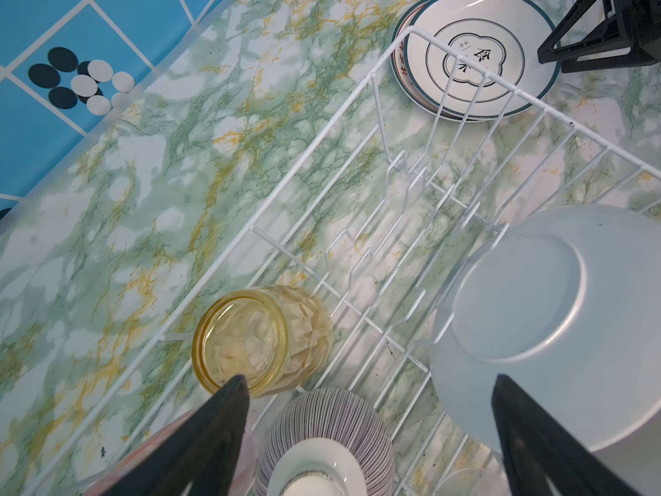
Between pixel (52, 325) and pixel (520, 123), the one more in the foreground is pixel (520, 123).
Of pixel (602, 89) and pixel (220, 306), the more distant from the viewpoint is pixel (602, 89).
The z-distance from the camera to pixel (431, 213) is 294 mm.
